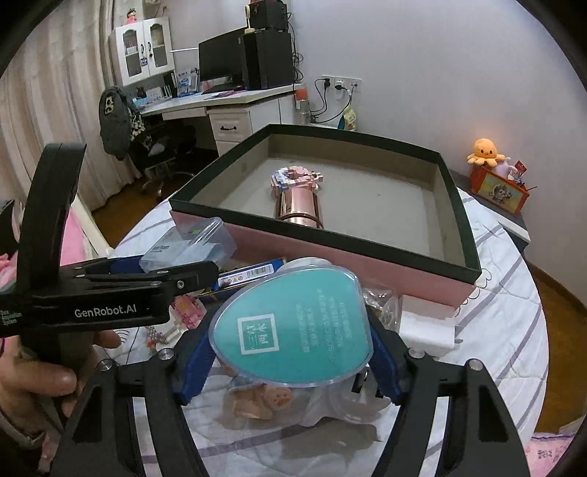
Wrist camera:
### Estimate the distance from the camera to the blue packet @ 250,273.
17.0 centimeters.

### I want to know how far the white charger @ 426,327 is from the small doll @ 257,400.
12.3 centimeters.

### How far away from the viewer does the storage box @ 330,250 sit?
15.6 centimeters.

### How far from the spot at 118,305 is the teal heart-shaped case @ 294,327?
7.9 centimeters.

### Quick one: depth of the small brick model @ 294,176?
27.0 centimeters.

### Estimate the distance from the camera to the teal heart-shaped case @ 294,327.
8.8 centimeters.

